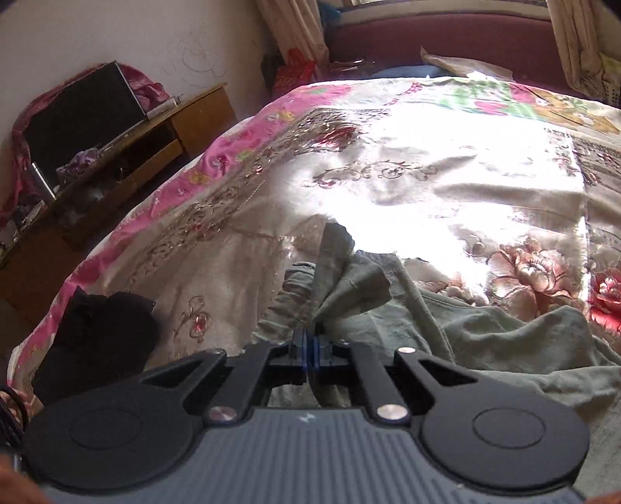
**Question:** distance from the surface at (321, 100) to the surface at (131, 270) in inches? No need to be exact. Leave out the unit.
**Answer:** 31

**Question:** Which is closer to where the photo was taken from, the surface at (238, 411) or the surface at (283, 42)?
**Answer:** surface at (238, 411)

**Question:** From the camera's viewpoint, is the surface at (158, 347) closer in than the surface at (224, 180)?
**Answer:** Yes.

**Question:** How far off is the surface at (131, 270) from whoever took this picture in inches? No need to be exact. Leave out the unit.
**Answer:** 19

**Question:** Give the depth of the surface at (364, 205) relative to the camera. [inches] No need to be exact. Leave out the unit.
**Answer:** 15

